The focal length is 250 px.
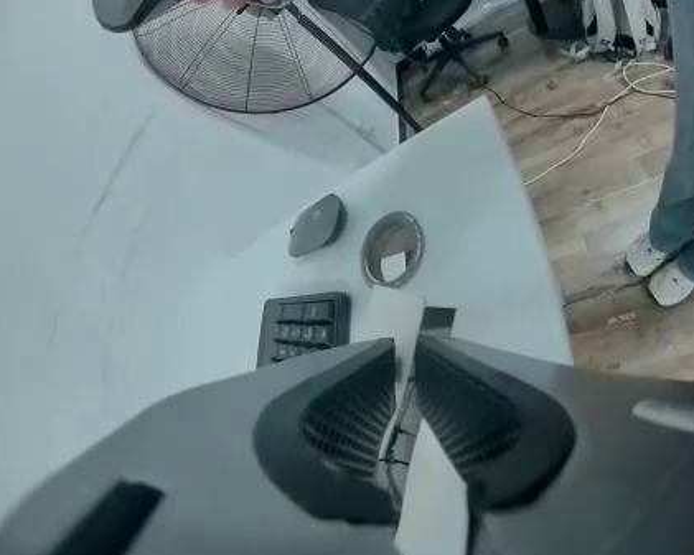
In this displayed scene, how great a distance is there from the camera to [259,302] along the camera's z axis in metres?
0.379

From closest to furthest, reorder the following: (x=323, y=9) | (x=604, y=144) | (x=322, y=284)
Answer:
(x=322, y=284)
(x=604, y=144)
(x=323, y=9)

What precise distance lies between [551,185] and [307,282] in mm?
916

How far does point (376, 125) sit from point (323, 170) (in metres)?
0.534

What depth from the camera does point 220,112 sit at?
580 mm

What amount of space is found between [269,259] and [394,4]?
1.492m

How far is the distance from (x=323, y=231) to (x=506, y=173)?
0.177 meters

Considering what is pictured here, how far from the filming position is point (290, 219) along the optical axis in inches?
14.54

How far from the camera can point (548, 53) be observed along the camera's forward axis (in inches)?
25.53

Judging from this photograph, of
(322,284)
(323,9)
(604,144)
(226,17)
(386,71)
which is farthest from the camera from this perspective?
(386,71)

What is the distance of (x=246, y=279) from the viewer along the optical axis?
45.0 centimetres

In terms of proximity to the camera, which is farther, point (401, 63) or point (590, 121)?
point (401, 63)

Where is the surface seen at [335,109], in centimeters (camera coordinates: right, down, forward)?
(-7.3, -70.1, 90.4)

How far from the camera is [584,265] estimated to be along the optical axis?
56.7 centimetres

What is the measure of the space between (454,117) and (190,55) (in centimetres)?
71.9

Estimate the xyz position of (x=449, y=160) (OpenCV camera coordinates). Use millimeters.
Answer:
(79, -91, 168)

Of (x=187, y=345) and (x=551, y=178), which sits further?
(x=551, y=178)

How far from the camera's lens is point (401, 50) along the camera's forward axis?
0.932 meters

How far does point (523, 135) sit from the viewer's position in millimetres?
756

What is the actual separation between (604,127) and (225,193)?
1.287 m

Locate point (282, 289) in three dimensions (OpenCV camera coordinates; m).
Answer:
(-0.082, 0.016, 0.324)

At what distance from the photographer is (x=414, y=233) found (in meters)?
0.180

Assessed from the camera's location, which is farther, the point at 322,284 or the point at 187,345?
the point at 187,345
